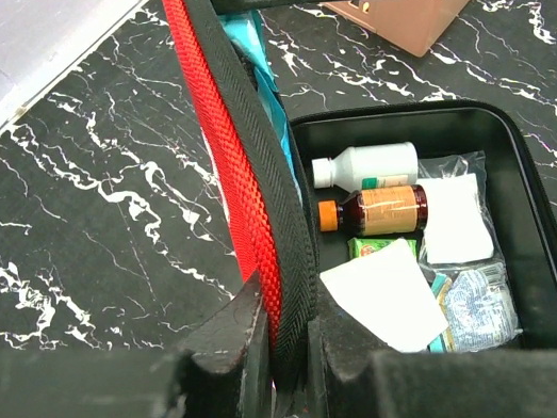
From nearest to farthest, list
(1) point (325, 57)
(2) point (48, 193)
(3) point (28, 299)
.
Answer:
1. (3) point (28, 299)
2. (2) point (48, 193)
3. (1) point (325, 57)

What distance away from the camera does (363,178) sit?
1.297ft

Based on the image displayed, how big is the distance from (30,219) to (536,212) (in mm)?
496

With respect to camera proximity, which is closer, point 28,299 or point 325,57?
point 28,299

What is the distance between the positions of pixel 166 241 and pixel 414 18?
0.359 m

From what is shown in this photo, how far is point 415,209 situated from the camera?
0.374 m

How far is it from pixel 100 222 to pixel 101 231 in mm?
11

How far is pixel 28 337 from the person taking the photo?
41.2 cm

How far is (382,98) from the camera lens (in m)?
0.481

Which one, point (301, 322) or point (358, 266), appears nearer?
point (301, 322)

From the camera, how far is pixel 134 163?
0.475m

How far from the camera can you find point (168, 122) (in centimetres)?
49.2

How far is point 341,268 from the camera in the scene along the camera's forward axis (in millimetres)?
373

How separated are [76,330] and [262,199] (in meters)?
0.387

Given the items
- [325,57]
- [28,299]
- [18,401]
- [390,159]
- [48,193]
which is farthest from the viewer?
[325,57]

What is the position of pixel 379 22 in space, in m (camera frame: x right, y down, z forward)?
(0.121, -0.220, 0.499)

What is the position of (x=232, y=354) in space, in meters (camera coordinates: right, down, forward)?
(-0.008, 0.027, 0.076)

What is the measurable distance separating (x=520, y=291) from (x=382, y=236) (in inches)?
5.04

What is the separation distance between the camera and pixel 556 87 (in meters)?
0.468

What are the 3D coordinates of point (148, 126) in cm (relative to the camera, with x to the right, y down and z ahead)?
(-14.9, -9.5, 49.2)

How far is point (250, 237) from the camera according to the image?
9.9cm

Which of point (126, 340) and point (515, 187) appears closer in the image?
point (515, 187)
